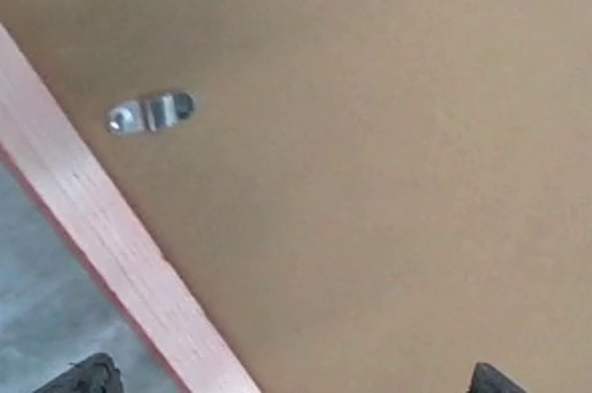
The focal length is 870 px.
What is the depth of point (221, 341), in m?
0.235
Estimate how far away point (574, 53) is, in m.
0.296
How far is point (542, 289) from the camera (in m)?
0.325
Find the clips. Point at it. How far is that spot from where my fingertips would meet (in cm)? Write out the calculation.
Where the fingertips would meet: at (291, 375), depth ≈ 14.9 cm
Clips: at (151, 107), depth ≈ 21.2 cm
Ahead = object depth − fingertip depth = 21.2 − 14.9 = 6.3 cm
Right of the fingertips ≈ -3.7 cm
Down from the fingertips ≈ -5.8 cm
Total distance = √(ahead² + right² + down²) = √(6.3² + (-3.7)² + (-5.8)²) = 9.3 cm
